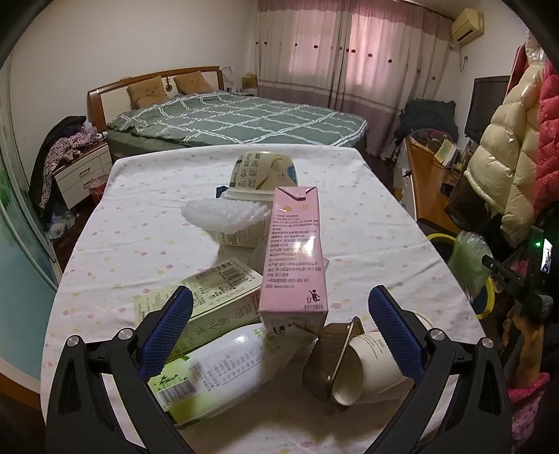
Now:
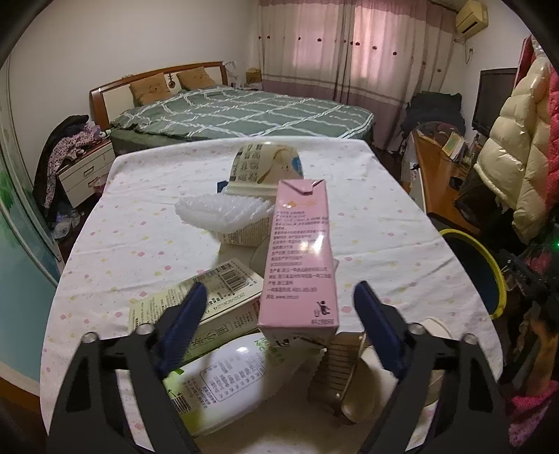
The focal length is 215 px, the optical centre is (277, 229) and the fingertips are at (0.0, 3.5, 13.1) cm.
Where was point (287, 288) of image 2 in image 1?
[284, 279]
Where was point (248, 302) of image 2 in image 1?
[248, 294]
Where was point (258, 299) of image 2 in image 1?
[256, 292]
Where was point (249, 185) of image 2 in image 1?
[248, 190]
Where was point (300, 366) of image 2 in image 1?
[294, 355]
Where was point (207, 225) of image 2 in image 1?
[211, 225]
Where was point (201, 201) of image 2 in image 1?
[204, 204]
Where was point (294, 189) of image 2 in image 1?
[289, 195]
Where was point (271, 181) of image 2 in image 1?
[268, 187]
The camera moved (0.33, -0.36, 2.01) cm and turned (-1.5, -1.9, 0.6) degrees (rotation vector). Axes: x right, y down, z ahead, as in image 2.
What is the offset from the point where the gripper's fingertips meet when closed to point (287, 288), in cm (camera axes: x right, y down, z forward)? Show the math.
In image 1: (284, 279)
Lens distortion: small
Without the rotation = (284, 279) rotated by (1.5, 1.9, -0.6) degrees = (292, 273)
Parallax in y = 273 - 288 = -15 px
Pixels from centre = 273 - 229 = 44 px
Depth = (focal length * move down - pixels from centre * move ahead) / parallax = (215 * (-0.36) - 44 * 2.01) / (-15) = (-77.4 - 88.44) / (-15) = -165.84 / (-15) = 11.1 cm
Right of the camera = (x - centre x) * depth / focal length = (287 - 277) * 11.1 / 215 = 0.5 cm
Down from the camera = (y - centre y) * depth / focal length = (288 - 229) * 11.1 / 215 = 3.0 cm
Offset = (right, down, depth) - fingertips = (0.5, 3.0, 11.1) - (0.0, 3.5, 13.1) = (0.5, -0.5, -2.0) cm
Would closing now pinch that exact spot? yes
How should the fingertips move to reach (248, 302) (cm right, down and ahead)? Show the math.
In image 1: (248, 294)
Lens distortion: small
Without the rotation = (248, 294) rotated by (1.5, 1.9, -0.6) degrees = (256, 288)
Parallax in y = 288 - 302 = -14 px
Pixels from centre = 288 - 229 = 59 px
Depth = (focal length * move down - pixels from centre * move ahead) / parallax = (215 * (-0.36) - 59 * 2.01) / (-14) = (-77.4 - 118.59) / (-14) = -195.99 / (-14) = 14.0 cm
Right of the camera ≈ -2.0 cm
Down from the camera ≈ 4.9 cm
Offset = (right, down, depth) - fingertips = (-2.0, 4.9, 14.0) - (0.0, 3.5, 13.1) = (-2.0, 1.4, 0.9) cm
Would closing now pinch that exact spot? maybe
